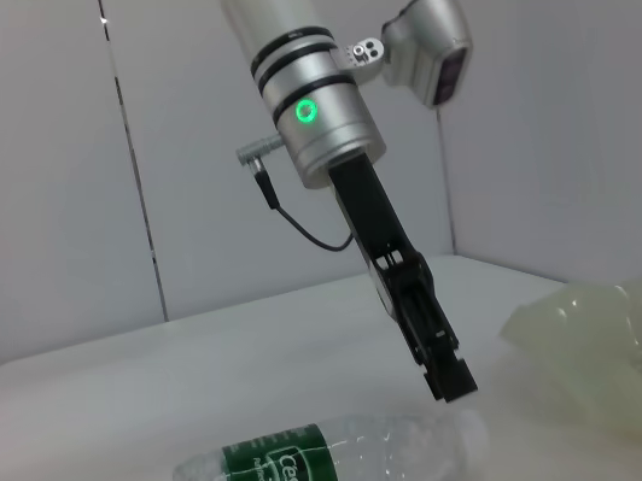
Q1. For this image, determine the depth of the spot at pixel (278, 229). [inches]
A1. Around 35.6 in.

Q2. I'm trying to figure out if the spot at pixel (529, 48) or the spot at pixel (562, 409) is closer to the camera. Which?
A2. The spot at pixel (562, 409) is nearer the lens.

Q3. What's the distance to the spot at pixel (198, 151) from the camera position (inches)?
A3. I'd say 33.5 in.

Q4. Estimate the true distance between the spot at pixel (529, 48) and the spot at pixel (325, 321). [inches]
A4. It comes to 14.1 in.

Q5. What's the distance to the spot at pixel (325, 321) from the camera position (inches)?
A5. That's 31.2 in.

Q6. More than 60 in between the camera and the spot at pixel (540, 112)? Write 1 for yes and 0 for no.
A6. 0

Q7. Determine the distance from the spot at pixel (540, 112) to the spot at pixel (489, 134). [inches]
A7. I'd say 3.8 in.

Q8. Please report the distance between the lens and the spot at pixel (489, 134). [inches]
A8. That's 34.2 in.

